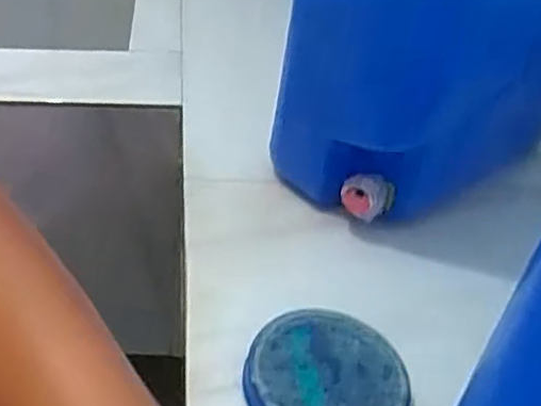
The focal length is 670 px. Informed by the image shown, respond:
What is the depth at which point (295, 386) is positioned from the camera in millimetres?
530

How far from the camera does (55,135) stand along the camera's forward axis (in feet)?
2.80

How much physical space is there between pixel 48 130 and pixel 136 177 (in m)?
0.14

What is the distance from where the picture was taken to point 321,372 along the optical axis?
54.0 cm

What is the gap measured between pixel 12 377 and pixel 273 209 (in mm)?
431

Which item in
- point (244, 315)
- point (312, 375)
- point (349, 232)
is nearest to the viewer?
point (312, 375)

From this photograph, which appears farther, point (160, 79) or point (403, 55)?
point (160, 79)

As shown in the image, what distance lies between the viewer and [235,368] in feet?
1.87

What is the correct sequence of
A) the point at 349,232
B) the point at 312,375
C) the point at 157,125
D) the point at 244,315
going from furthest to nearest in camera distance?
the point at 157,125 > the point at 349,232 > the point at 244,315 > the point at 312,375

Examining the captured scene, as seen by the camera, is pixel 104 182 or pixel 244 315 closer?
pixel 244 315

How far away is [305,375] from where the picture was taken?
0.54 m

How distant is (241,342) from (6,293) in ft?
0.96

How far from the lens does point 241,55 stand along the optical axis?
50.41 inches

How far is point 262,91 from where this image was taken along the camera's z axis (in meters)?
1.29

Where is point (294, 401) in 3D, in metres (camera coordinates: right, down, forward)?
(0.015, 0.146, 0.519)

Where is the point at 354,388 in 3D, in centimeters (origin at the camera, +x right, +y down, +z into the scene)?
(5.9, 13.8, 53.2)

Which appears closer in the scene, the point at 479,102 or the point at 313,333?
the point at 313,333

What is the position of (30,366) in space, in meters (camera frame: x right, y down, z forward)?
(-0.112, 0.077, 0.304)

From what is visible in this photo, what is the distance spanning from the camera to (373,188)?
0.67 meters

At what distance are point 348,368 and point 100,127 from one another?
1.516ft

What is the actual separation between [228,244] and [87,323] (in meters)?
0.35

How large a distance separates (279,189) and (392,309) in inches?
6.96

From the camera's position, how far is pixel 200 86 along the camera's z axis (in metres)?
1.35
